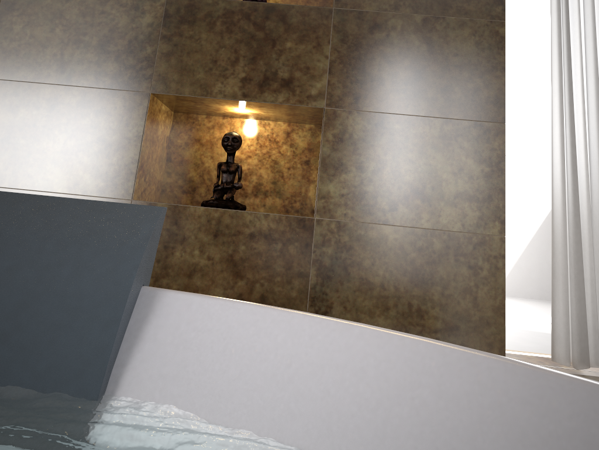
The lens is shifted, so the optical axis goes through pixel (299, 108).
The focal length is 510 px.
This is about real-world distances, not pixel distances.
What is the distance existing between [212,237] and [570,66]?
1.26 m

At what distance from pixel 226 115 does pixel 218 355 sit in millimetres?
1312

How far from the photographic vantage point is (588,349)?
141 cm

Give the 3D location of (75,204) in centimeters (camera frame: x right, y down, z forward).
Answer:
(-38, 16, 85)

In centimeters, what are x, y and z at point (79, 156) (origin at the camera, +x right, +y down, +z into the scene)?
(-72, 16, 165)

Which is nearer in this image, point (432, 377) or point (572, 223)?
point (432, 377)

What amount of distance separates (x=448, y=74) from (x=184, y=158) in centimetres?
102

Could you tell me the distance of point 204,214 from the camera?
160cm

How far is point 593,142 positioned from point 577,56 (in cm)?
29

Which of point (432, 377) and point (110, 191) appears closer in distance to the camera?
point (432, 377)

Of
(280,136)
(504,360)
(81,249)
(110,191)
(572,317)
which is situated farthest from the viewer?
(280,136)

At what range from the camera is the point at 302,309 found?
1525 millimetres

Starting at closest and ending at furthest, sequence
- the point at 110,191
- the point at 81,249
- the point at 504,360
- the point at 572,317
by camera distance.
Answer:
1. the point at 504,360
2. the point at 81,249
3. the point at 572,317
4. the point at 110,191

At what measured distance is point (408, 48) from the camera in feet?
5.61

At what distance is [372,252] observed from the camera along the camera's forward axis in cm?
156

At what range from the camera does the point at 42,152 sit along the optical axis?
1657 millimetres

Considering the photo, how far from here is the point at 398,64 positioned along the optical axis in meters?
1.70

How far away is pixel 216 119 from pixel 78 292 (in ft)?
4.14

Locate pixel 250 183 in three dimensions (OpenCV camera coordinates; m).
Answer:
(-0.18, 0.28, 1.90)

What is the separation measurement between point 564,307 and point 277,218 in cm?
87

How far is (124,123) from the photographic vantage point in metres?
1.67

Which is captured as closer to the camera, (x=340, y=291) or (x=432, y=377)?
(x=432, y=377)

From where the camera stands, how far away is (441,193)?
1595mm
